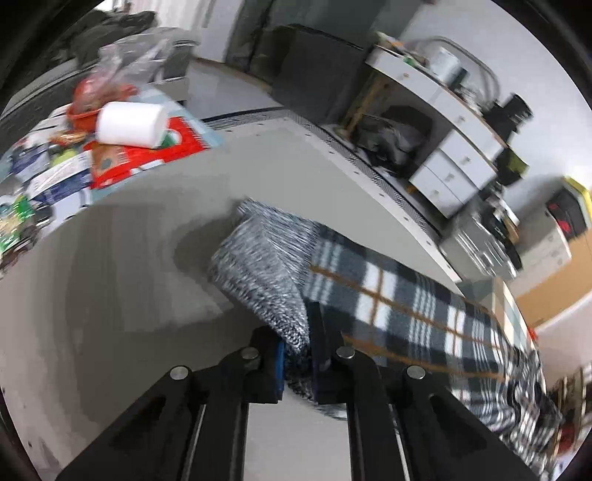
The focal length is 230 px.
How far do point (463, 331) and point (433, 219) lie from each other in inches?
51.14

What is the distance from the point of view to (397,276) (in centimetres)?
16.6

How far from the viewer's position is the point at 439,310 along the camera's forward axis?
0.17 meters

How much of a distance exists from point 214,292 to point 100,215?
0.10 meters

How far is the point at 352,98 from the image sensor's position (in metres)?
1.23

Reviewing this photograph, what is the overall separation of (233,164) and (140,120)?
20.8 cm

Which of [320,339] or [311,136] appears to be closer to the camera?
[320,339]

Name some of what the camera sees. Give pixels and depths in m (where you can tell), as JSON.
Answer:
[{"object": "white paper roll", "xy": [129, 123], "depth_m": 0.228}, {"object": "low table", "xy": [110, 192]}, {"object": "sleeve", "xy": [407, 315], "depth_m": 0.156}]

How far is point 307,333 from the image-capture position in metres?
0.09

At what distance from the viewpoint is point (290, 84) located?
1.25m

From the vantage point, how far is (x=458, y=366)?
5.86 inches

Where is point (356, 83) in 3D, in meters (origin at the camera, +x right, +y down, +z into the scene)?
(0.379, -1.058, 1.094)

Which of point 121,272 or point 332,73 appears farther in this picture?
point 332,73

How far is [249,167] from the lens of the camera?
0.645ft

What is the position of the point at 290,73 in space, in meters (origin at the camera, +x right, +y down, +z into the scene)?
(-0.035, -1.219, 1.197)

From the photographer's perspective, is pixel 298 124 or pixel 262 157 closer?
pixel 262 157

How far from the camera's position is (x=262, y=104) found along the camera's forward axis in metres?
1.27

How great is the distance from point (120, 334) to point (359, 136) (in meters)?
1.58
